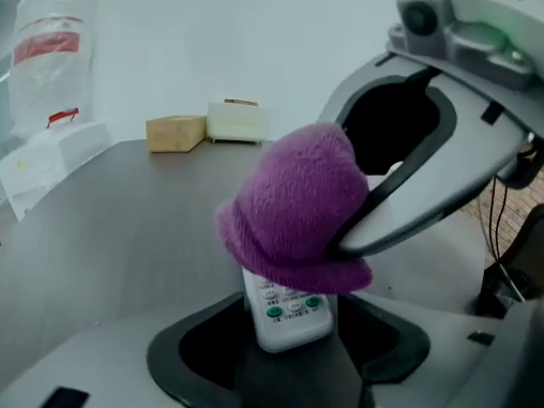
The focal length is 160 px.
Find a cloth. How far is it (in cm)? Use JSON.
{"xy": [307, 184], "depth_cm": 5.2}
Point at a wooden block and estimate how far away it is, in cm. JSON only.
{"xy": [174, 133], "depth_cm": 32.4}
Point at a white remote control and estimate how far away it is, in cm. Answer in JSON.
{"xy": [290, 318], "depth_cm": 8.5}
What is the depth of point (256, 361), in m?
0.076
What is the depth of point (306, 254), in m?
0.061
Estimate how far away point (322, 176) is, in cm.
5.1
